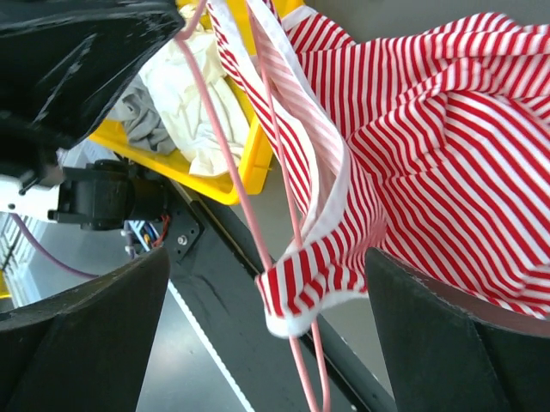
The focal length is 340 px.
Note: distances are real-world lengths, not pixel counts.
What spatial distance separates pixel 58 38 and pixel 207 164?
0.287m

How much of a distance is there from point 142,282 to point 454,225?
0.229m

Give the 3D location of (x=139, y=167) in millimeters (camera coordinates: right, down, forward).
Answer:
(-217, -66, 537)

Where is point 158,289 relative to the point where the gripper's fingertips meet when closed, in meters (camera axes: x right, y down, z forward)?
(-0.043, 0.012, -0.015)

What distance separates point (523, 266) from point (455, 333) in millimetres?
194

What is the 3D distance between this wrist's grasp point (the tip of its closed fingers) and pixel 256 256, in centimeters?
29.7

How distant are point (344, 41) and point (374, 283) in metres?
0.278

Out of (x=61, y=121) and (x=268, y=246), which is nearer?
(x=61, y=121)

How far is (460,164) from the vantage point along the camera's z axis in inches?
9.90

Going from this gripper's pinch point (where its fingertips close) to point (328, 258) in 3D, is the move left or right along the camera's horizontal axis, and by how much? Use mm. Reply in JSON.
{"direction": "right", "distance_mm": 35}

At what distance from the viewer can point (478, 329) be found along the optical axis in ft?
0.223

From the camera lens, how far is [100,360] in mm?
89

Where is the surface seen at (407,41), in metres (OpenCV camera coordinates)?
(0.117, -0.147, 0.293)

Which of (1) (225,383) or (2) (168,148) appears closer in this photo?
(1) (225,383)

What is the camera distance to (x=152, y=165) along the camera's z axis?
0.444 meters

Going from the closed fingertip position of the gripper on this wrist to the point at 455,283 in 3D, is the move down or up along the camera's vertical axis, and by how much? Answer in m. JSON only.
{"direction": "down", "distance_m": 0.037}

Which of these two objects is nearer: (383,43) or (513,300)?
(513,300)

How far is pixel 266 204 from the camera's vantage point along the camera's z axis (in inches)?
16.42

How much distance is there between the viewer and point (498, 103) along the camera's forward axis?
0.243 meters

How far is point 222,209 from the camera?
0.475 meters

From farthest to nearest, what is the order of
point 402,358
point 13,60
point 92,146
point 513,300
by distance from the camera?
1. point 92,146
2. point 513,300
3. point 13,60
4. point 402,358

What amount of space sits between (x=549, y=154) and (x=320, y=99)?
190 millimetres

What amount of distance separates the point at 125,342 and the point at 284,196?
12.18 inches

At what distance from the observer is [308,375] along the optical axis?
37.7 centimetres

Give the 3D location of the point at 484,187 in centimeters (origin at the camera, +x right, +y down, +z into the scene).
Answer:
(15.1, -1.5, 24.1)

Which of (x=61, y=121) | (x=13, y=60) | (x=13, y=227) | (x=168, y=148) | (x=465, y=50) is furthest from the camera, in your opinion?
(x=13, y=227)

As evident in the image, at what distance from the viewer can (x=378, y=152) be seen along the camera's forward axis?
0.299m
